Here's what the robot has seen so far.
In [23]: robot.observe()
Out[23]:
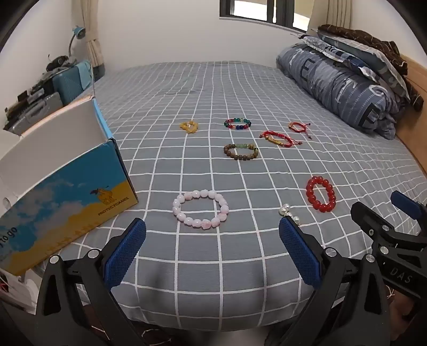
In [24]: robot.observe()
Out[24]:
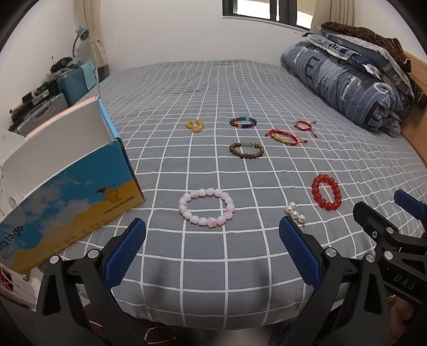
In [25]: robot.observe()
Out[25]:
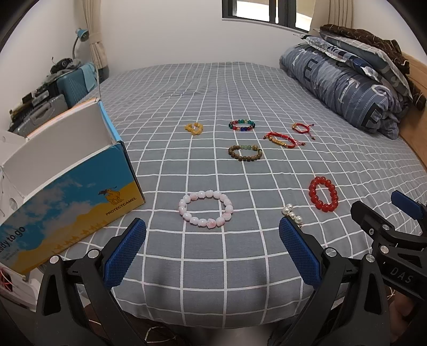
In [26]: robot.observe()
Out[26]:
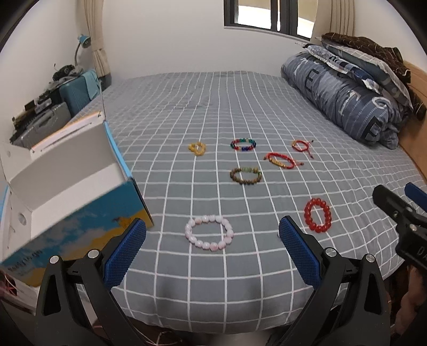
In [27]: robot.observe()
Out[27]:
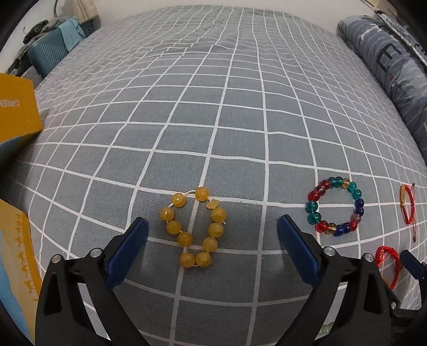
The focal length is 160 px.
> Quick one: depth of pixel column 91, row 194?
The depth is 4.5 in.
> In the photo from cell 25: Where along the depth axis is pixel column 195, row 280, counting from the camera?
I'd say 6.2 in.
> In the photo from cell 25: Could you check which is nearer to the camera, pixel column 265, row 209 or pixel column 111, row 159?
That's pixel column 111, row 159.
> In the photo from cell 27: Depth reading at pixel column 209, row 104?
It's roughly 6.8 in from the lens.
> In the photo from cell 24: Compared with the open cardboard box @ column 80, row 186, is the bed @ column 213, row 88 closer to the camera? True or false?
False.
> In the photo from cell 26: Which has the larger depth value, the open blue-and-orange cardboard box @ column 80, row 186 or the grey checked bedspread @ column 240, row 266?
The open blue-and-orange cardboard box, I'd say.
